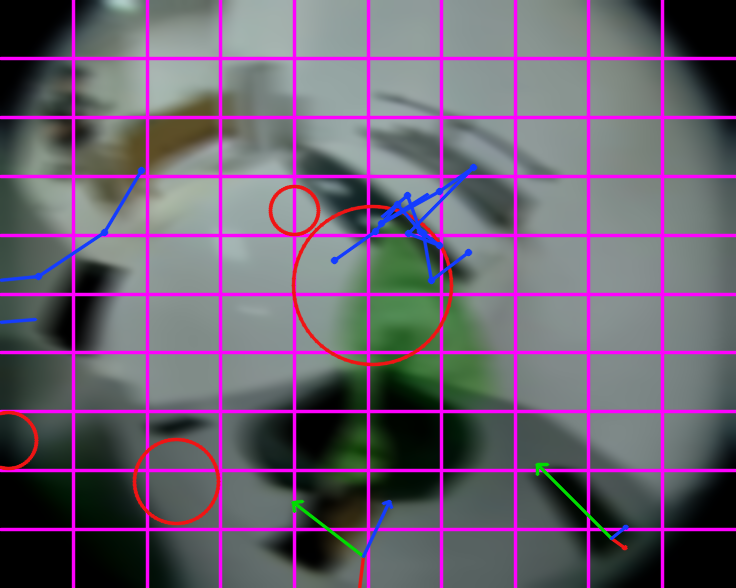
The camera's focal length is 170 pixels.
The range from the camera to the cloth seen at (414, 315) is 10.5 cm.
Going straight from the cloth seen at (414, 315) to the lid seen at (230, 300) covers 14.6 cm.
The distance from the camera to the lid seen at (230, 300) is 12.4 cm.
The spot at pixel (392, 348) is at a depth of 10.3 cm.
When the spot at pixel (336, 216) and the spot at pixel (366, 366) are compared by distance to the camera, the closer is the spot at pixel (366, 366).
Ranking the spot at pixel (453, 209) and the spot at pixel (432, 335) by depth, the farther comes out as the spot at pixel (453, 209).
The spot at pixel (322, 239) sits 15.7 cm from the camera.
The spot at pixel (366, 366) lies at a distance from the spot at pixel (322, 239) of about 11.8 cm.
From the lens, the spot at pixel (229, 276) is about 13.4 cm away.
